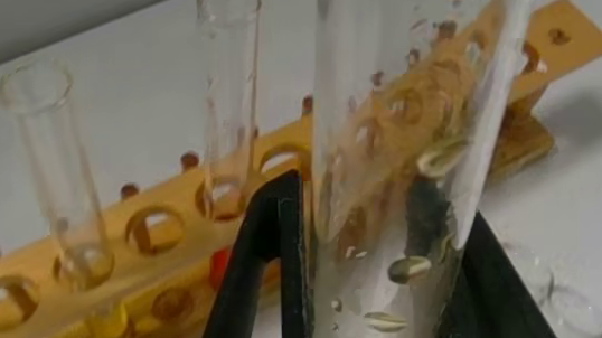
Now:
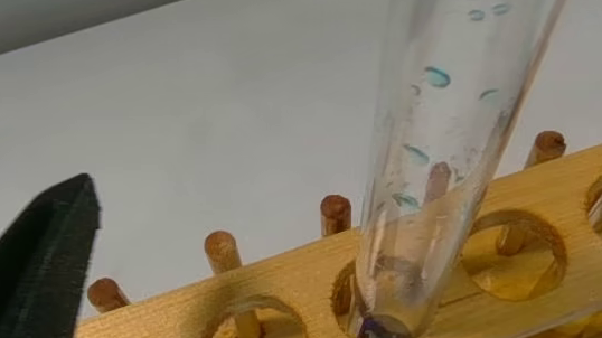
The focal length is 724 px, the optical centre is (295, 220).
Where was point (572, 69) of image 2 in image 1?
[156, 146]
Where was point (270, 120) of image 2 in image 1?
out of view
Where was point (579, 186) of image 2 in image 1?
[49, 257]
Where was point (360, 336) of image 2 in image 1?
out of view
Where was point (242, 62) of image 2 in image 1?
out of view
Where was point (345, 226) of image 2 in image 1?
out of view
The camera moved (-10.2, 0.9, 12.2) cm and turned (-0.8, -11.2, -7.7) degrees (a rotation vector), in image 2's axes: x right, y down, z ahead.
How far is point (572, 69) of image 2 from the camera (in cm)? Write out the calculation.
Match in image 1: (156, 146)
Lens distortion: small
Corrected for the turn = (156, 146) rotated by (0.8, 11.2, 7.7) degrees = (310, 129)
Disparity in x = 310 - 572 = -262 px
Pixels from centre = 310 - 295 = 15 px
Depth = (focal length * move right - pixels from centre * move ahead) / disparity = (724 * (-10.2) - 15 * 12.2) / (-262) = (-7384.8 - 183) / (-262) = -7567.8 / (-262) = 28.9 cm
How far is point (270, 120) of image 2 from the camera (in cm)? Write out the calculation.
Match in image 1: out of view, so can't triangulate
Estimated depth ≈ 29.0 cm
